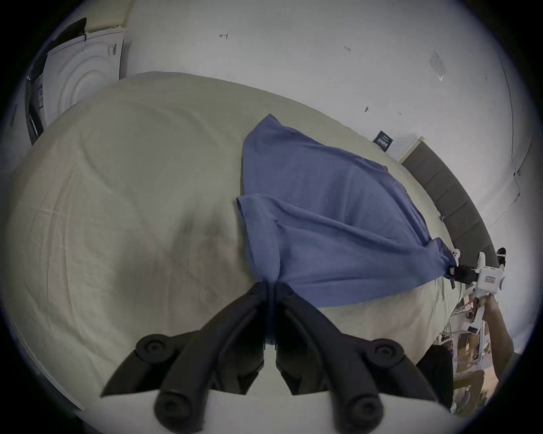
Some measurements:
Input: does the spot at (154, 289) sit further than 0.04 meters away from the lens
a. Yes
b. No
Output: a.
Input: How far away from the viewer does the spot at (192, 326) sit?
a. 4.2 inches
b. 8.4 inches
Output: a.
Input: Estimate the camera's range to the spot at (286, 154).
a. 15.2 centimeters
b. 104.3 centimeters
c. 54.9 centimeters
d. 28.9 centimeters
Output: d.
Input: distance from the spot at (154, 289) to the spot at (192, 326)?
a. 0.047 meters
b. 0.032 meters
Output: a.
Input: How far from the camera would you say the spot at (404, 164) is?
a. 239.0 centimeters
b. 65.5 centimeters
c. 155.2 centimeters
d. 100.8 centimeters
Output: d.
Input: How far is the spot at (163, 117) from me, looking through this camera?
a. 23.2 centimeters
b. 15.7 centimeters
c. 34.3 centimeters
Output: a.
